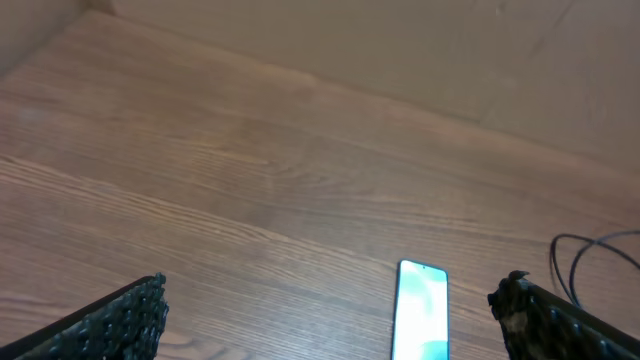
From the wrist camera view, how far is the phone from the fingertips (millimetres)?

410 millimeters

